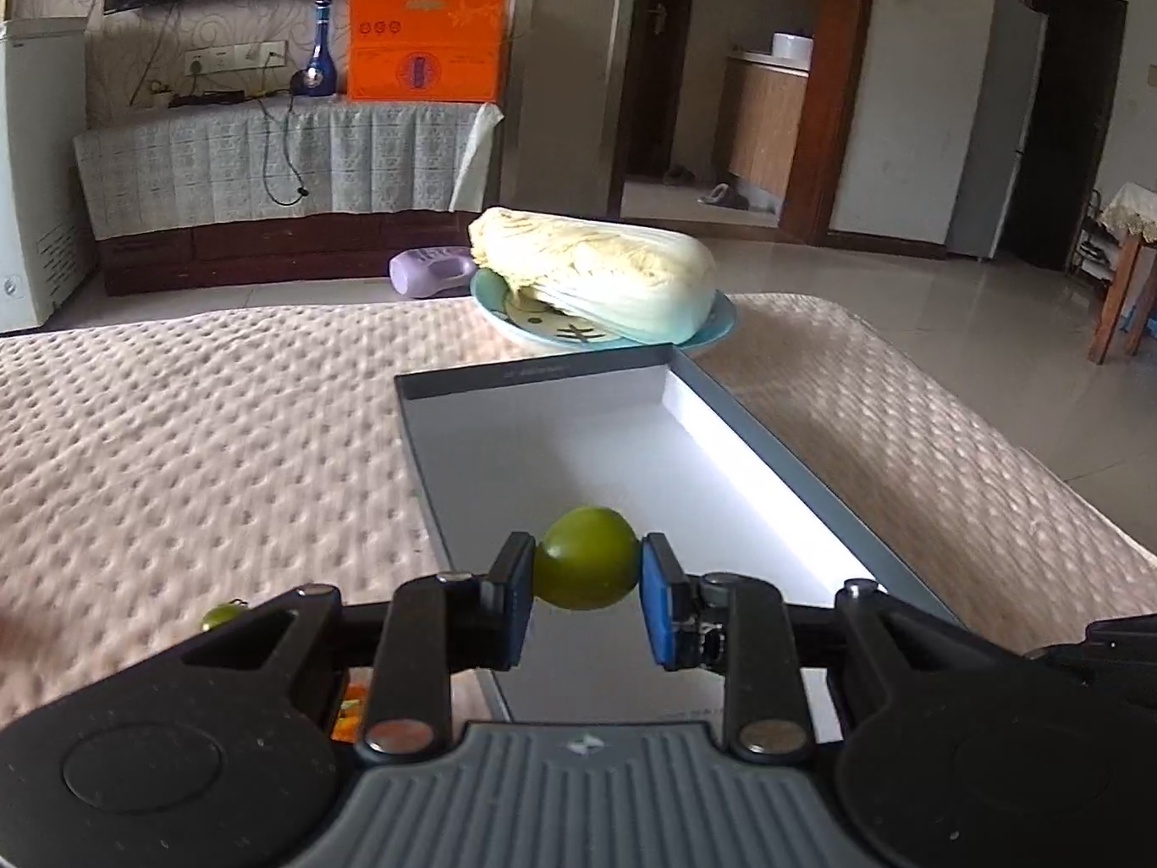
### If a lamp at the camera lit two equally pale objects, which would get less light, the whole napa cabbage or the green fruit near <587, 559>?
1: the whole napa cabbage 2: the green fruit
1: the whole napa cabbage

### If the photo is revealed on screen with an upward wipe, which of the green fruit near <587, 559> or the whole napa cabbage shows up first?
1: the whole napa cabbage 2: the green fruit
2: the green fruit

